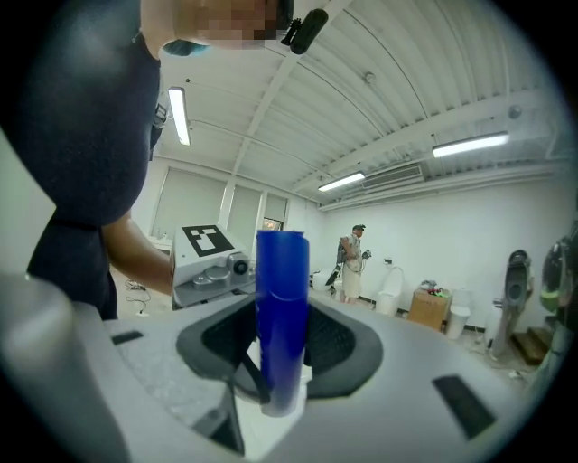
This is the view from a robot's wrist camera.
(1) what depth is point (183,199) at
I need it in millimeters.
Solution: 2754mm.
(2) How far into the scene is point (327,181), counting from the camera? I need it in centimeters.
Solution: 296.0cm.
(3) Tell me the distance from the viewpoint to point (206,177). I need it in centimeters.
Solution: 294.9cm.
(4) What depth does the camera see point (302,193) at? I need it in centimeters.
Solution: 381.0cm.
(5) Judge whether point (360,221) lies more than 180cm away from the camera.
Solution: Yes.
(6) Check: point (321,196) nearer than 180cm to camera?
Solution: No.
